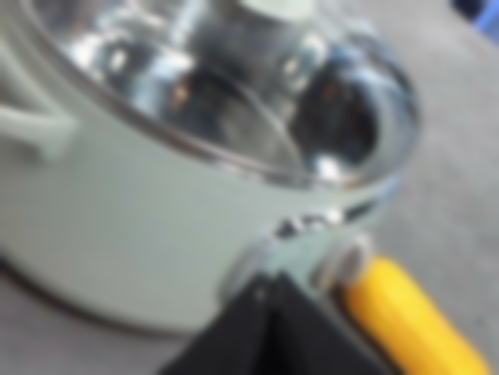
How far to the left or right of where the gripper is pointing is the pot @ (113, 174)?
Left: 7 cm.
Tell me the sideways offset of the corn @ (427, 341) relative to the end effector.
Right: 10 cm.
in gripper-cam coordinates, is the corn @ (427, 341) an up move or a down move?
Down.
